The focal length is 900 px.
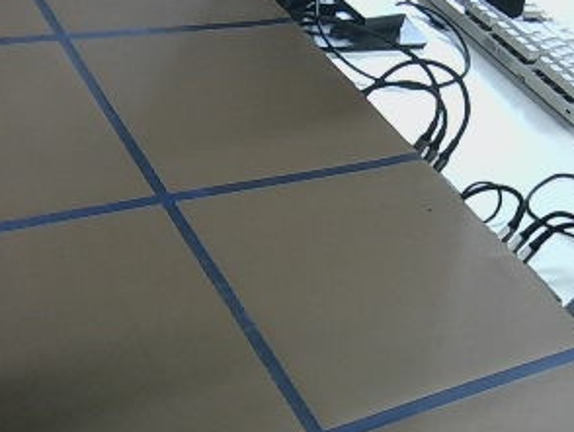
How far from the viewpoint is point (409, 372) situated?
1.931ft

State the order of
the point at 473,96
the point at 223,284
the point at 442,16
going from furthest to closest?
the point at 442,16
the point at 473,96
the point at 223,284

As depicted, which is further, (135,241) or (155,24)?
(155,24)

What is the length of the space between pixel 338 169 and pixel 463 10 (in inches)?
20.26

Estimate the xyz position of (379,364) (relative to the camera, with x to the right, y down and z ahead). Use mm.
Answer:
(61, 98, 591)

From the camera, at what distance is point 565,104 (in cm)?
104.6

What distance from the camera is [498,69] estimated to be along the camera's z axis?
1119 mm

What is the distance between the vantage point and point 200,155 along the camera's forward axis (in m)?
0.739

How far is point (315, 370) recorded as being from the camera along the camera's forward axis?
577 mm

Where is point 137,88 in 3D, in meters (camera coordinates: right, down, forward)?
(-0.128, -0.109, 0.800)

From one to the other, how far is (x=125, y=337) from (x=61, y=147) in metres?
0.206

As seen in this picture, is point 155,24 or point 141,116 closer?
point 141,116

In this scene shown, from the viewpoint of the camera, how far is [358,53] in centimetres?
107.1

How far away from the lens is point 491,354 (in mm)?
614

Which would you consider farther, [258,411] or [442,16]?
[442,16]

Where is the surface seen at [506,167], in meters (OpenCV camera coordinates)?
(0.232, -0.052, 0.949)

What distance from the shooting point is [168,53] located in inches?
33.73

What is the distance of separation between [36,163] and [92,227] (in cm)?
8.3

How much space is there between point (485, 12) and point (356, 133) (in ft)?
1.487

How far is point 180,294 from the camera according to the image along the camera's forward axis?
2.012 feet

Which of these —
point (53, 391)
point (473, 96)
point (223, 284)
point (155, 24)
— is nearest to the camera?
point (53, 391)

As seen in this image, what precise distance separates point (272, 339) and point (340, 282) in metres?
0.081

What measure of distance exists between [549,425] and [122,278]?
11.80 inches
